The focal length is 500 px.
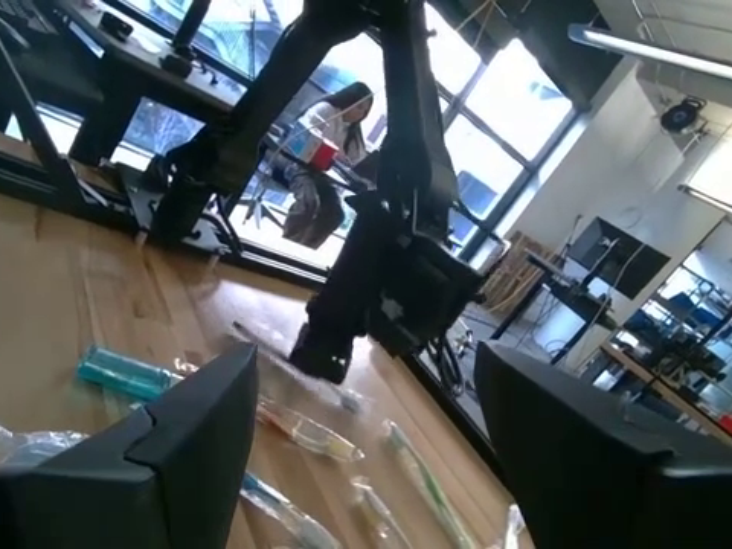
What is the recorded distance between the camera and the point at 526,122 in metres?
5.06

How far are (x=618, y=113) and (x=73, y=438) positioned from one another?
5.65m

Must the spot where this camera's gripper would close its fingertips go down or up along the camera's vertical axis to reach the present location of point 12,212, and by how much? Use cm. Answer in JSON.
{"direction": "up", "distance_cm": 8.5}

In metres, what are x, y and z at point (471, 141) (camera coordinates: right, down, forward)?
(1.029, -1.312, 4.944)

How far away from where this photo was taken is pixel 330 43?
562mm

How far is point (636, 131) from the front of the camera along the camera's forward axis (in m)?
5.13

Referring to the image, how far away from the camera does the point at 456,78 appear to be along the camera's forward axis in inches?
178.10

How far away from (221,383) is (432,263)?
0.36 metres

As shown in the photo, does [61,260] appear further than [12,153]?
No

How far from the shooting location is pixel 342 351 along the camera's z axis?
1.545ft

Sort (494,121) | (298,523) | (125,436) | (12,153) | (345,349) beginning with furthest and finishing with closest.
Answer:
(494,121) > (12,153) > (345,349) > (298,523) > (125,436)

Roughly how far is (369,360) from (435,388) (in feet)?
0.38

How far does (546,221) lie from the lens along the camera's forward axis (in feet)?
17.55

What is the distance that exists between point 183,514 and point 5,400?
33.5cm

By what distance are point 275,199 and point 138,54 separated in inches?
109.80

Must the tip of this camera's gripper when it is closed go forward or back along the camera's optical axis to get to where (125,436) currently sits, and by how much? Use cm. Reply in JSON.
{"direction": "back", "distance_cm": 4.7}

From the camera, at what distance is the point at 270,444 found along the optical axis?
0.44 metres

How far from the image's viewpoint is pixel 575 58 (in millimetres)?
4747

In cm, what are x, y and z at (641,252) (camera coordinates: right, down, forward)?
(197.8, -16.0, 370.9)

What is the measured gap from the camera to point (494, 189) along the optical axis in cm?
531.4

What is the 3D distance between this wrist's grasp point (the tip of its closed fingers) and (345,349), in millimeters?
370

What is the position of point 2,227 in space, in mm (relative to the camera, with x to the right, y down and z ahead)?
(-365, -47, 465)

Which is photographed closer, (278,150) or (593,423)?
(593,423)

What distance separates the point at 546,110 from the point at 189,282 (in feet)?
16.96

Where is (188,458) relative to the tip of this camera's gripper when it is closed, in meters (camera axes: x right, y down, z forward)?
(-0.026, 0.006, -0.047)

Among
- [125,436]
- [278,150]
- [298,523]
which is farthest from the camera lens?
[278,150]
